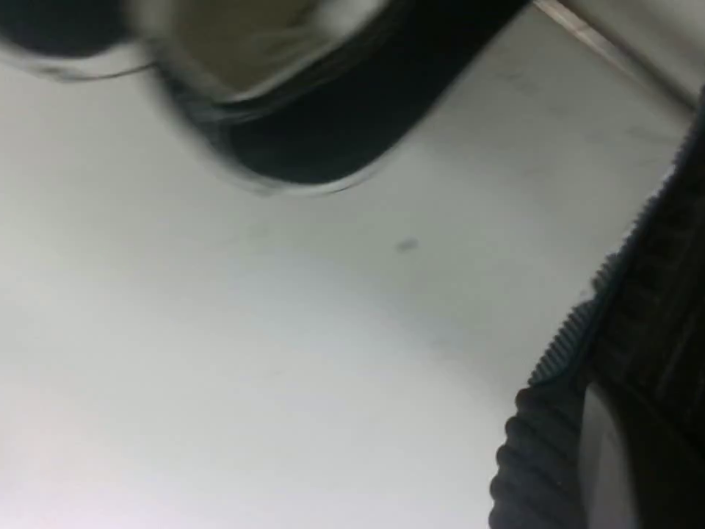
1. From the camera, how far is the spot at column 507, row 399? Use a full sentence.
From the viewpoint of this photo, the spot at column 507, row 399 is 285mm away.
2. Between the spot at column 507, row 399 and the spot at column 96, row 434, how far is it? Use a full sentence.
The direct distance between the spot at column 96, row 434 and the spot at column 507, row 399 works out to 175mm.
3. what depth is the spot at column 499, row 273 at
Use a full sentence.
By my estimate, the spot at column 499, row 273 is 283mm from the camera.
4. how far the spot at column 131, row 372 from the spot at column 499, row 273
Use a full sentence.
The spot at column 499, row 273 lies at a distance from the spot at column 131, row 372 of about 161mm.
